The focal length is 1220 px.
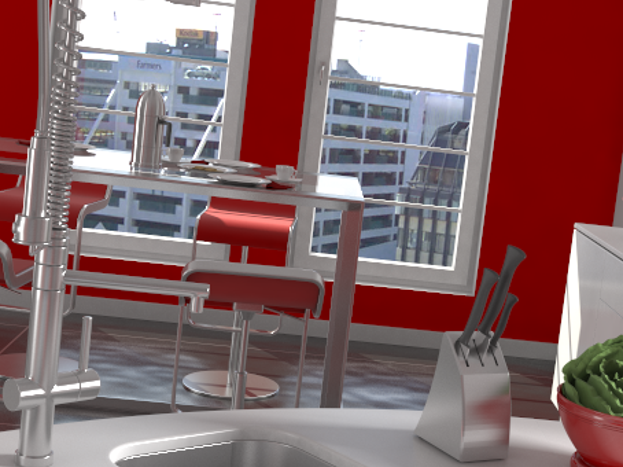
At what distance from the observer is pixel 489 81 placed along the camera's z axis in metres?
6.35

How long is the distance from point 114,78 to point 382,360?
200 cm

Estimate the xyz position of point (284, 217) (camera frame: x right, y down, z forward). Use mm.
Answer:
(-114, -69, 5346)

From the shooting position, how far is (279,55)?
6.24 m

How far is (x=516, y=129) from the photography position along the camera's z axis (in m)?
6.28

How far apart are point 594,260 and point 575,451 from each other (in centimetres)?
292

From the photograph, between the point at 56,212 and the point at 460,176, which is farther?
the point at 460,176

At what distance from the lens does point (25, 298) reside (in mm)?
6406

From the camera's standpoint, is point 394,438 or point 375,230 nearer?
point 394,438

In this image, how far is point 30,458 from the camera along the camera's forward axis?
161cm

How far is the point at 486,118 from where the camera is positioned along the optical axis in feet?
20.9

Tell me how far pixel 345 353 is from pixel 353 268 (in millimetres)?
289

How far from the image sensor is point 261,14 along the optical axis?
20.4ft

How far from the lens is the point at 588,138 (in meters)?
6.28

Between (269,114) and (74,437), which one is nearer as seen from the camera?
(74,437)

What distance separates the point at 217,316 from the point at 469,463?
4.67m

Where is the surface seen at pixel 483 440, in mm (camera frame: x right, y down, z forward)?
(257, 309, 1807)

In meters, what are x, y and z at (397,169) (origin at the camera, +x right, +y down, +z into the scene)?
(0.46, -0.34, 6.44)

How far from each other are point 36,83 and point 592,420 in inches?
197

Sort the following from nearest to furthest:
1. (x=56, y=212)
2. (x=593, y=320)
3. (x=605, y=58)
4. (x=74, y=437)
(x=56, y=212)
(x=74, y=437)
(x=593, y=320)
(x=605, y=58)

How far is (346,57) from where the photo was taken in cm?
636

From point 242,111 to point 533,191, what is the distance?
1580 mm

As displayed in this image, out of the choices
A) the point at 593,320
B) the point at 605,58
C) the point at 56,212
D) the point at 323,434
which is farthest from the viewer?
the point at 605,58
